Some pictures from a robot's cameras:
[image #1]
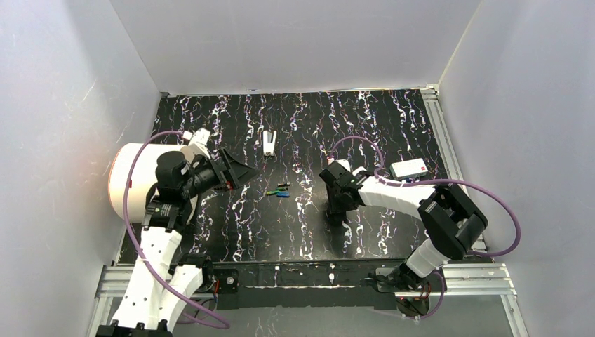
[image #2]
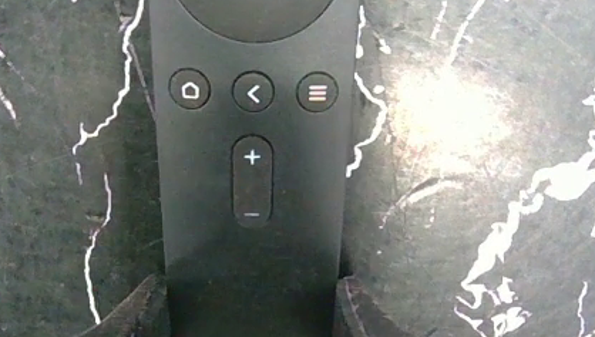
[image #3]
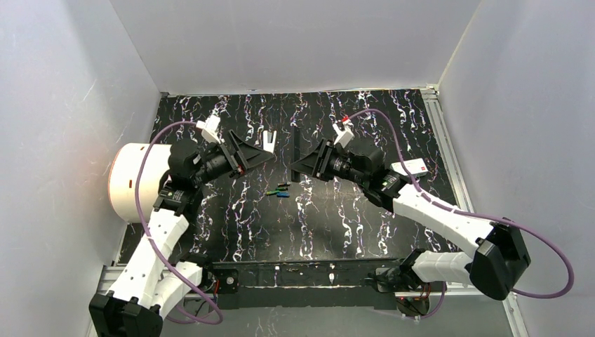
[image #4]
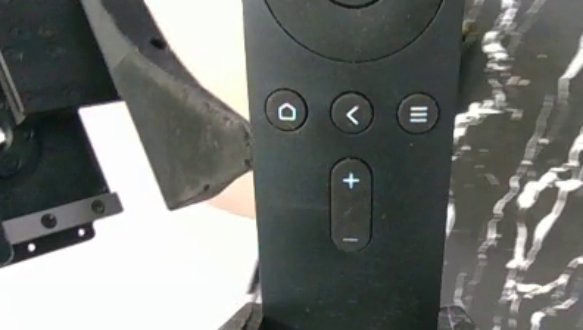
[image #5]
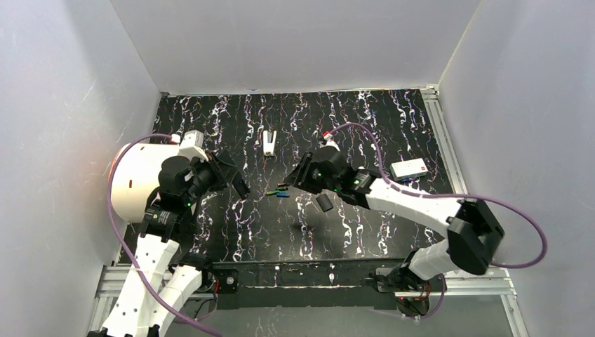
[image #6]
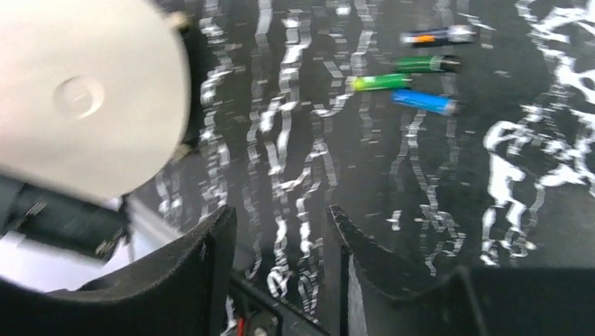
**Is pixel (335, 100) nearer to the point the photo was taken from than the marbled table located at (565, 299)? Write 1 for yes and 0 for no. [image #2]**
1

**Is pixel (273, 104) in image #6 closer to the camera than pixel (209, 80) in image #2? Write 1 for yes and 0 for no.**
0

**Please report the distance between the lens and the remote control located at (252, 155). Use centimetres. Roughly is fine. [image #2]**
12 cm

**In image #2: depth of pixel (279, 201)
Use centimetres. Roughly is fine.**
13 cm

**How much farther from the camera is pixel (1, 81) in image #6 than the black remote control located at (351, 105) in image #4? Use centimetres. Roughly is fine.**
21 cm

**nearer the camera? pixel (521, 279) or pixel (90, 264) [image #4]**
pixel (521, 279)

